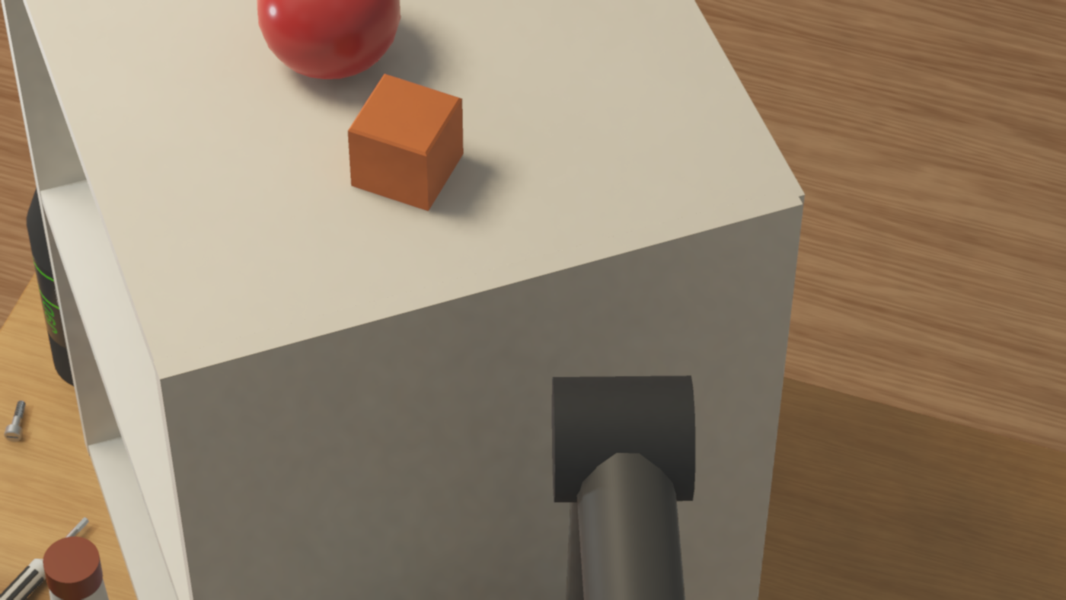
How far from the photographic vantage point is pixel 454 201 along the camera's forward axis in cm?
133.0

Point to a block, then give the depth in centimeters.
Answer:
(406, 142), 130.0 centimeters

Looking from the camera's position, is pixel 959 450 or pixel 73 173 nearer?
pixel 73 173

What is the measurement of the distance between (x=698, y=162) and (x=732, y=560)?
0.282m

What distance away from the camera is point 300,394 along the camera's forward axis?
4.277 feet

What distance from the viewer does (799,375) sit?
9.167ft

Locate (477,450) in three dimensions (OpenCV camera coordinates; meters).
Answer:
(-0.027, 0.072, 1.384)

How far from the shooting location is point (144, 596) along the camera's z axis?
177.3 centimetres

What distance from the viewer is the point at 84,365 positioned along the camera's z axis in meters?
1.788

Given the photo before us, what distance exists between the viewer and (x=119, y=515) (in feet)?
5.946

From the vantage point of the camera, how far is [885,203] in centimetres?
293.9

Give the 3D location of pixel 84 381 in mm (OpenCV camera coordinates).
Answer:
(-281, 51, 1799)

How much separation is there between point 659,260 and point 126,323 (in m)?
0.396

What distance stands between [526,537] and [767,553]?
1.276 feet

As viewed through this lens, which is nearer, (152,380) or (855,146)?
(152,380)

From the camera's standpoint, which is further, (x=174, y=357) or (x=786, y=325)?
(x=786, y=325)

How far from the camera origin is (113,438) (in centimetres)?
185.1

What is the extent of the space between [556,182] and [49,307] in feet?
1.956
